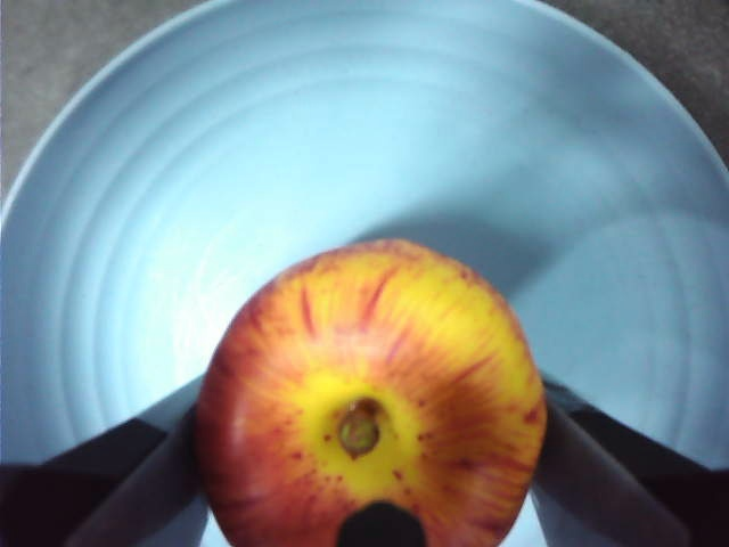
Work out how far point 509,233 is from the camera's viewpoint.
=> 0.144 metres.
How far is point 509,233 from point 56,29?
=> 0.134 metres.
What's the distance from my viewpoint to point 39,80?
=> 0.139 metres.
